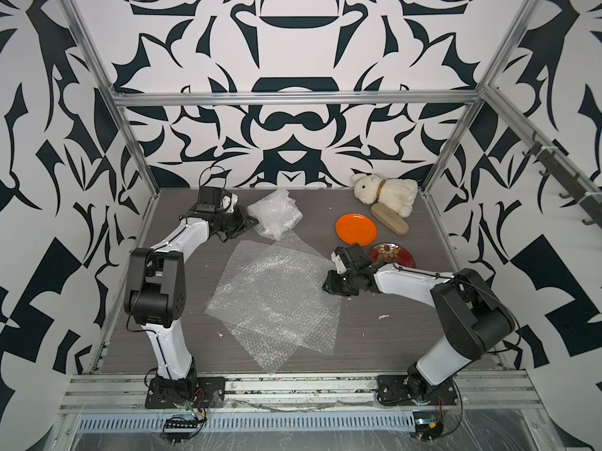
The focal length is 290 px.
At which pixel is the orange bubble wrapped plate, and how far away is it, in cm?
(356, 229), 108.8 cm
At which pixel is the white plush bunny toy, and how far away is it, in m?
(398, 195), 1.093 m
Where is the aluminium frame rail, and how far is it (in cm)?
(348, 94), 96.3 cm
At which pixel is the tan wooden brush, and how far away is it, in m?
(390, 219), 1.092 m
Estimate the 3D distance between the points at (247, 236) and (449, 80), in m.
0.815
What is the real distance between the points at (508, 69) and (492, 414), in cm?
95.2
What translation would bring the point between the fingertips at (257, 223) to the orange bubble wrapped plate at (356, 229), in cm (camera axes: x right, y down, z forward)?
36.3, 2.7, 14.4
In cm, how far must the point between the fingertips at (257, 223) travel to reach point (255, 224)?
2.6
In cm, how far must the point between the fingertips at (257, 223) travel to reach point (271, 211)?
6.0
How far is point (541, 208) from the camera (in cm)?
73.9
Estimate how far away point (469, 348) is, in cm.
47.0
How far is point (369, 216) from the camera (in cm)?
112.5
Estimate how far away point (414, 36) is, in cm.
81.9
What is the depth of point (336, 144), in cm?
111.5
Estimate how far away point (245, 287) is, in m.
0.935
